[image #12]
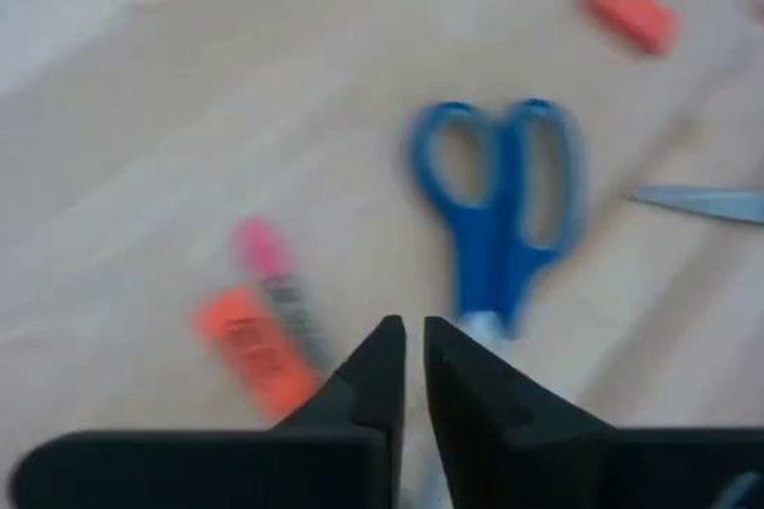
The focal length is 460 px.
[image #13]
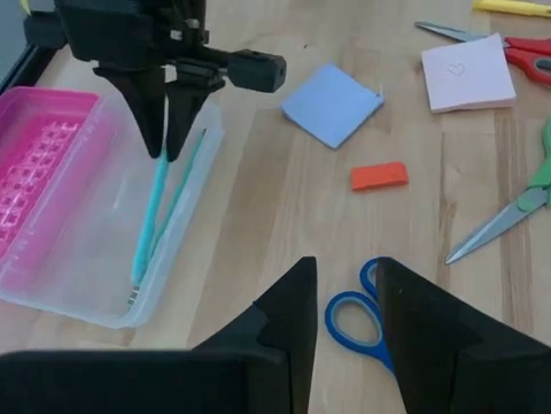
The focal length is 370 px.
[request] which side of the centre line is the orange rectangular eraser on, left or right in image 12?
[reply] left
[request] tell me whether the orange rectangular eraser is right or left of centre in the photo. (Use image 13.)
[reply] right
